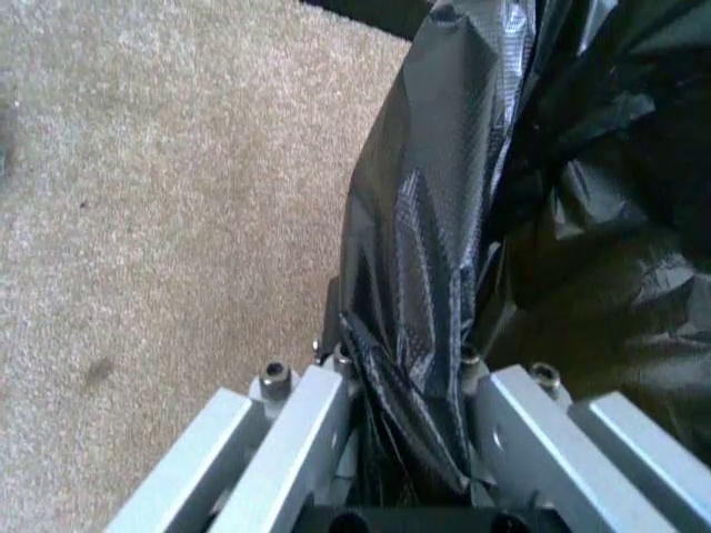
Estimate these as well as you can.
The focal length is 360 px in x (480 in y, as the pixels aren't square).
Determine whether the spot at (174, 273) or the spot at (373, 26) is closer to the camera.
the spot at (174, 273)
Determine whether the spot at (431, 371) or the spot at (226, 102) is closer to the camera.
the spot at (431, 371)
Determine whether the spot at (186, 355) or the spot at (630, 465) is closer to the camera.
the spot at (630, 465)
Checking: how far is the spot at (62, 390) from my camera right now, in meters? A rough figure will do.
~0.25 meters
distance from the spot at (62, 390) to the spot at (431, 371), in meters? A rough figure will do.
~0.28 meters
